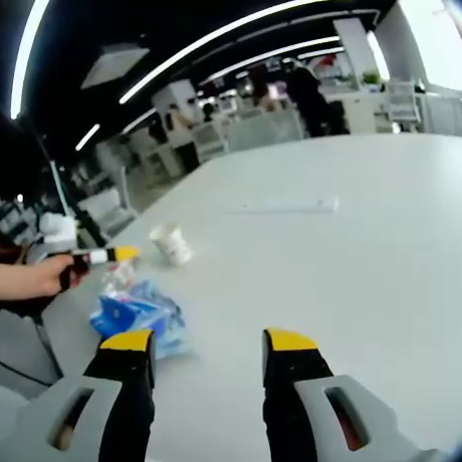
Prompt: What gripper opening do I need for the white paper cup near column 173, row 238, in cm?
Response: For the white paper cup near column 173, row 238, the width is 5.7 cm.

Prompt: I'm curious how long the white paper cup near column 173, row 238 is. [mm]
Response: In the real world, the longest dimension of the white paper cup near column 173, row 238 is about 99 mm.

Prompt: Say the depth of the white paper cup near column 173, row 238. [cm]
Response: Relative to the camera, the white paper cup near column 173, row 238 sits at a depth of 42.4 cm.

